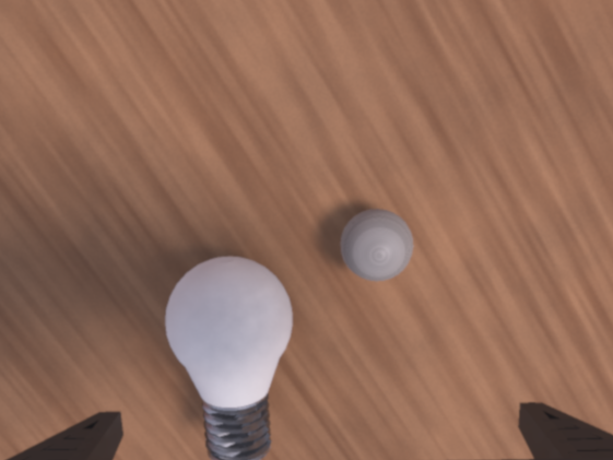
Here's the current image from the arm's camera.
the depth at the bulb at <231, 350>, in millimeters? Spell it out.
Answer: two hundred five millimetres
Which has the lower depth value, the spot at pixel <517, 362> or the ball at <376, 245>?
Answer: the ball at <376, 245>
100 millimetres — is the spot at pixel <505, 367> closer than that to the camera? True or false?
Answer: false
